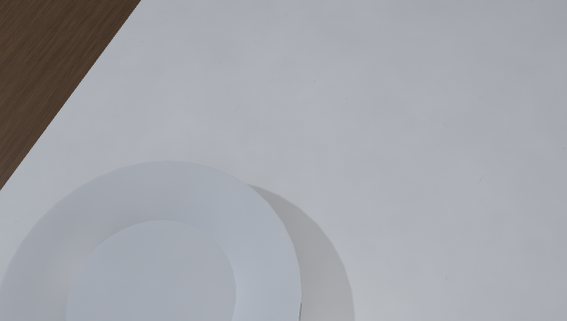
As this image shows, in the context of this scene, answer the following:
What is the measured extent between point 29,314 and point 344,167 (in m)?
0.25

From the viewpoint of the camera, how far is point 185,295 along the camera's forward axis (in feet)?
1.23

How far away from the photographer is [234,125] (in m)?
0.46

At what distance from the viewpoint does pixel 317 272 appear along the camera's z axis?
0.38m

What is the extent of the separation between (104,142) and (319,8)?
9.28 inches

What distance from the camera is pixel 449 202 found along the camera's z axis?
404 mm

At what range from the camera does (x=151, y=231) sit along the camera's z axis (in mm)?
402

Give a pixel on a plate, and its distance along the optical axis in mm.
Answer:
(147, 299), 373 mm

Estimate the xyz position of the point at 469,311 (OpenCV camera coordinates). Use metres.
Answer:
(0.123, 0.101, 0.360)

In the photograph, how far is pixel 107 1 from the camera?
1.51 m

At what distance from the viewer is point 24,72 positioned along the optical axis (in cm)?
138.8

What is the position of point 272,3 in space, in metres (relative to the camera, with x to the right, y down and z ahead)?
(-0.012, -0.151, 0.532)

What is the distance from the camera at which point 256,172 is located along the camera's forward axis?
1.407 ft
